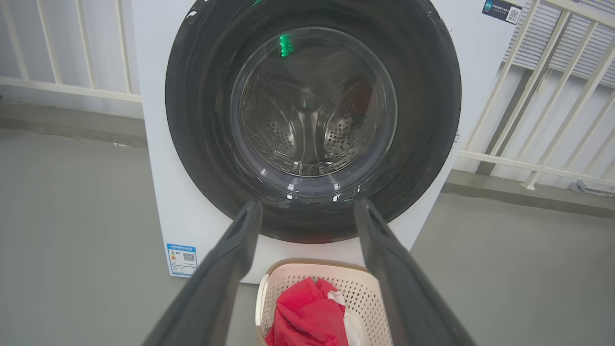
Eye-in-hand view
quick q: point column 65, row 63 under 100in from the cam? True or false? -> True.
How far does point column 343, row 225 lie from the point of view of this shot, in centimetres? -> 50.8cm or so.
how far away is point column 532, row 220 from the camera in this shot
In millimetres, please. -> I'd say 1358mm.
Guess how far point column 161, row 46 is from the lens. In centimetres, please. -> Roughly 37.2cm from the viewpoint.
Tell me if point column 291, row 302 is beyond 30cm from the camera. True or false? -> True.
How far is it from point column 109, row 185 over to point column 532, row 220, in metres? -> My estimate is 2.237m.
